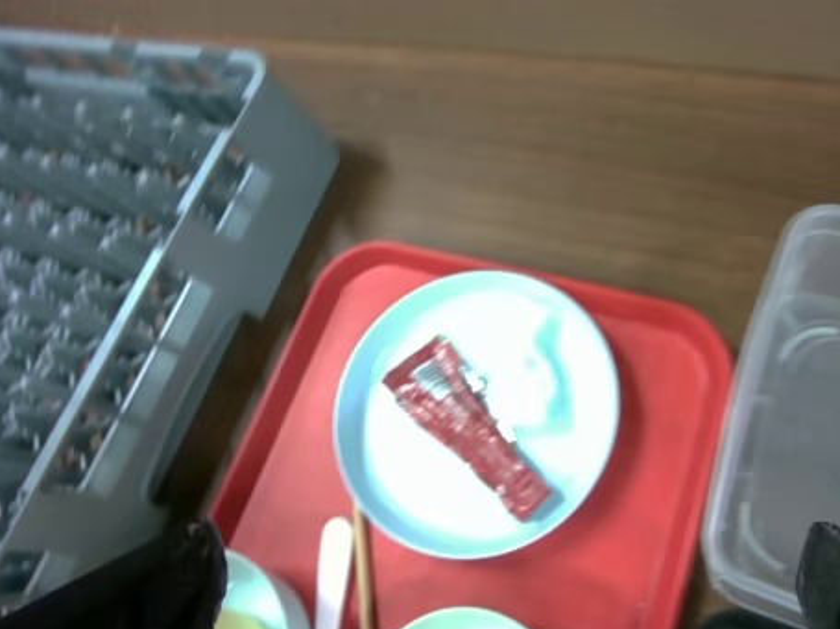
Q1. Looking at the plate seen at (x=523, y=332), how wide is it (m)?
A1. 0.18 metres

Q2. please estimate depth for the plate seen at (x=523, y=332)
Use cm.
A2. 40 centimetres

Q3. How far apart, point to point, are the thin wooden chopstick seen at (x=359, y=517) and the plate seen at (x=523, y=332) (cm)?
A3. 16 centimetres

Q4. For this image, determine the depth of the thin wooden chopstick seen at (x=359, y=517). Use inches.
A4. 15 inches

